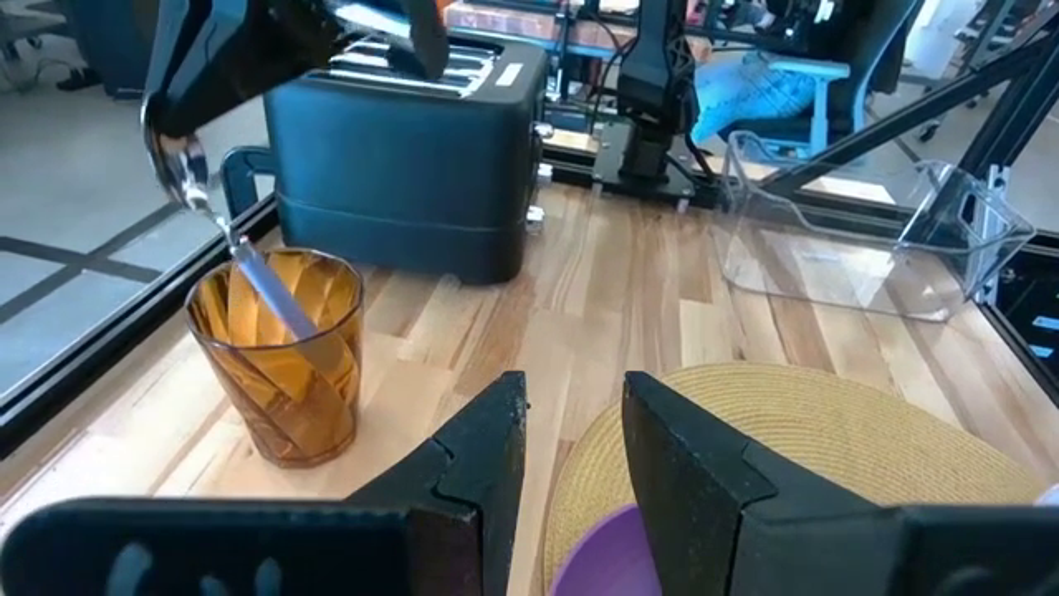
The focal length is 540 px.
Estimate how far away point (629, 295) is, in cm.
52.4
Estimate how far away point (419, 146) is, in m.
0.43
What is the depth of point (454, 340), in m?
0.45
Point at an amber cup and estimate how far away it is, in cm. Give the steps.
Position in the image: (288, 379)
Edges: (208, 355), (361, 359)
Size in pixels = sqrt((361 - 208)^2 + (359 - 355)^2) = 153 px
Actual size: about 7.9 cm
Depth = focal length * actual size / size in pixels = 540 * 7.9 / 153 = 27.9 cm
